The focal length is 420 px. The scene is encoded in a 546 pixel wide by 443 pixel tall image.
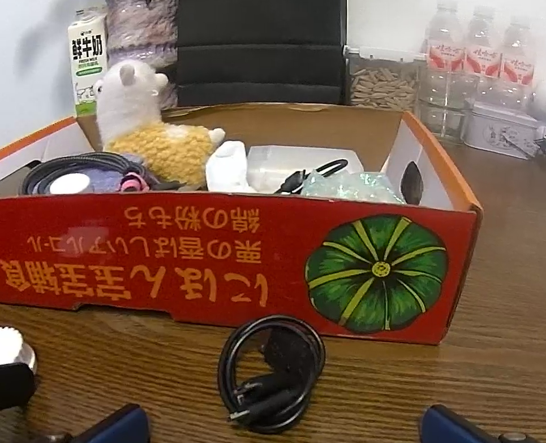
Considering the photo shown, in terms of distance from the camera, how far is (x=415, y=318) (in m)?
0.178

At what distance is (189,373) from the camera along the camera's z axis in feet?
0.569

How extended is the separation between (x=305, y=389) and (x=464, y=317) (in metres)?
0.112

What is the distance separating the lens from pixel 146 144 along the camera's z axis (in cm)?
34.1

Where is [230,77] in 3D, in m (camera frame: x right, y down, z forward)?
(-0.066, -0.228, 0.629)

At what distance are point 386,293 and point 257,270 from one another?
0.056 meters

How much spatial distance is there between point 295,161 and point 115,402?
0.210 m

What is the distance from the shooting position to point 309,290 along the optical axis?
7.08 inches

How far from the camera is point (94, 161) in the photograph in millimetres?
304

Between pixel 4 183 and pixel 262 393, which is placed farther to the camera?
pixel 4 183

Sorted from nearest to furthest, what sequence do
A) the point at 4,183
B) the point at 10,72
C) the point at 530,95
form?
the point at 4,183 → the point at 530,95 → the point at 10,72

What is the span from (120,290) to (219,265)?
56 mm

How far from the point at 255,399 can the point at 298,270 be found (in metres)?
0.058

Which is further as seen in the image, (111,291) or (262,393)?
(111,291)

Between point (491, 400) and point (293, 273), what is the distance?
104mm

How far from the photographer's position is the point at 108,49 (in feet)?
2.128

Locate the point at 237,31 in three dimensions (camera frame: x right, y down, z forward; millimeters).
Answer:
(-54, -295, 600)

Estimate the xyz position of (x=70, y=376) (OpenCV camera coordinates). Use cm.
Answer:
(-9.6, 6.8, 17.0)

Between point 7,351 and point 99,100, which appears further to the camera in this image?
point 99,100

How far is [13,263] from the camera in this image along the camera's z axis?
7.91 inches

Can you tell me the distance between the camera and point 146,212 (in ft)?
0.568

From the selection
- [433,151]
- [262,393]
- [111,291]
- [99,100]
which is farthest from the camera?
[99,100]

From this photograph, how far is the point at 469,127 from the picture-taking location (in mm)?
557
